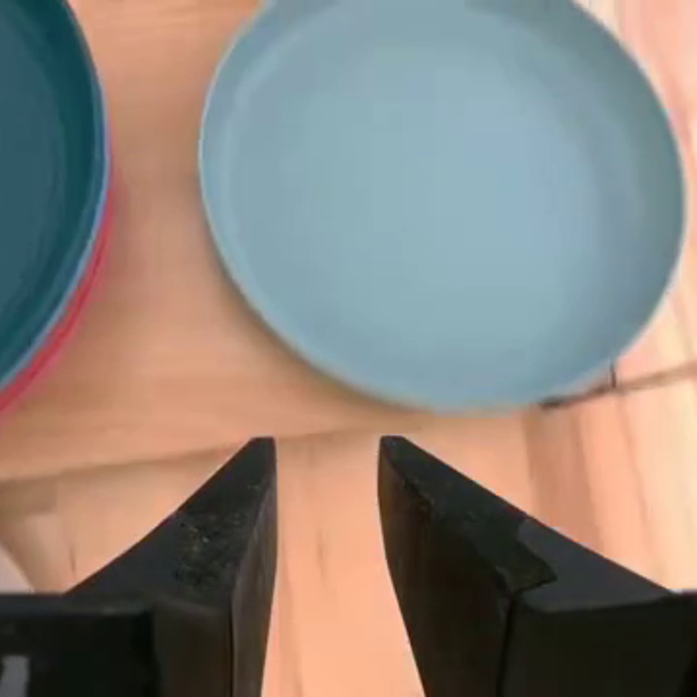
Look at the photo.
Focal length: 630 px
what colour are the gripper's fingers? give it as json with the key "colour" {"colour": "black"}
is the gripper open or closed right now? it's open
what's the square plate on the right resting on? the plate on the right is round, not square, and it's resting on a wooden surface.
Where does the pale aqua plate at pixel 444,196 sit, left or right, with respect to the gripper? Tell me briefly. Right, that's it.
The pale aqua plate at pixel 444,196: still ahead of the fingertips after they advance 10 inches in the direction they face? no
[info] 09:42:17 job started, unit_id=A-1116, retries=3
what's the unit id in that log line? A-1116
